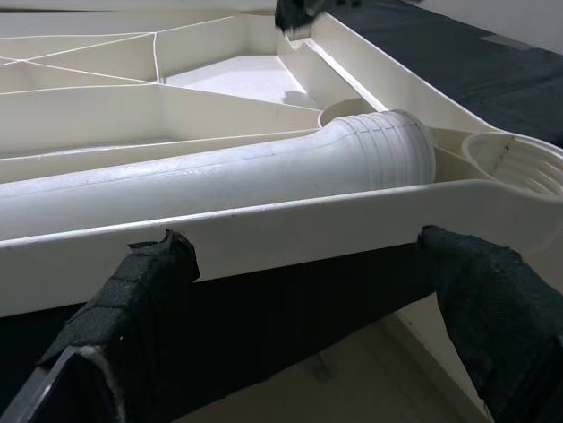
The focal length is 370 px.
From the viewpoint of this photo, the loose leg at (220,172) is 13.9 centimeters away.
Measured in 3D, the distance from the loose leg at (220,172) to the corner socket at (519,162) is 14.1 centimeters.
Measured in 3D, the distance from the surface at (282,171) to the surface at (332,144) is 2.3 centimeters.
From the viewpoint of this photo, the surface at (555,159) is 16.5 centimeters away.
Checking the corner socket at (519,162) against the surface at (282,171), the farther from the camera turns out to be the corner socket at (519,162).
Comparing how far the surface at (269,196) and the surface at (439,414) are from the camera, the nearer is the surface at (269,196).
